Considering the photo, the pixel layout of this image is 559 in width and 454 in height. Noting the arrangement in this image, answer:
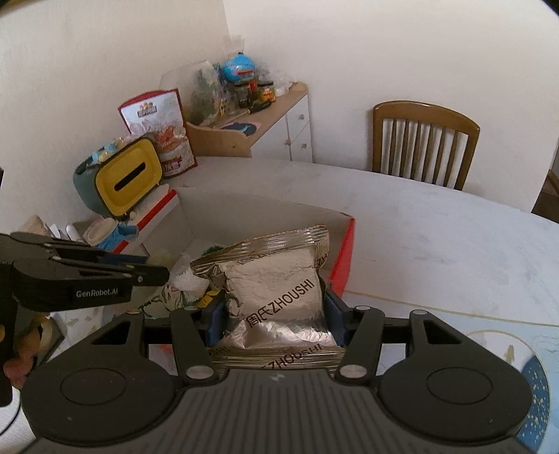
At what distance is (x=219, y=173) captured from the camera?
60.6 cm

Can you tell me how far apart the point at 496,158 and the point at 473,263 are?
0.945 meters

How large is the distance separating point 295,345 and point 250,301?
0.030 meters

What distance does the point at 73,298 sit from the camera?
107mm

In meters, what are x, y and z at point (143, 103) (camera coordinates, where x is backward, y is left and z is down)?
(-0.498, 0.314, -0.303)

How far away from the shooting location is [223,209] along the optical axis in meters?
0.370

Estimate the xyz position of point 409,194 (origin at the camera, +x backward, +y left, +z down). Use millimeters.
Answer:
(-463, -258, -75)

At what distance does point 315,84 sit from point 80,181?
968 mm

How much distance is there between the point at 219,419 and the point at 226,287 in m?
0.088

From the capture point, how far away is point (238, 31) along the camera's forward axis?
90.9 centimetres

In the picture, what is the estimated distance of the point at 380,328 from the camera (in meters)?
0.077

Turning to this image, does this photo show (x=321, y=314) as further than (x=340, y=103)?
No

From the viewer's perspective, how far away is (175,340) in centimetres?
7.0

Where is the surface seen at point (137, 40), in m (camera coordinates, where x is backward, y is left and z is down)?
(-0.545, 0.426, -0.585)

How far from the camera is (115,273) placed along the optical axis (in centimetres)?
14.4

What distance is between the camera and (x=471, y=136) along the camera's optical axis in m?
0.729

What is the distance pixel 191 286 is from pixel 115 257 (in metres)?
0.122

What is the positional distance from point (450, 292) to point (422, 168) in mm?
859

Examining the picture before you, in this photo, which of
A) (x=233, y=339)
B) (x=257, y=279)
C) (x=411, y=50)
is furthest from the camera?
(x=411, y=50)

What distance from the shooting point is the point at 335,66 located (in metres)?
0.905

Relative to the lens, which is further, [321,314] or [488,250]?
[488,250]

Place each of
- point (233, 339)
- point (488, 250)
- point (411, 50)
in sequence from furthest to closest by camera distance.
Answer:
point (411, 50) → point (488, 250) → point (233, 339)

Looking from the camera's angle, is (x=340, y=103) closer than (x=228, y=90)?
No
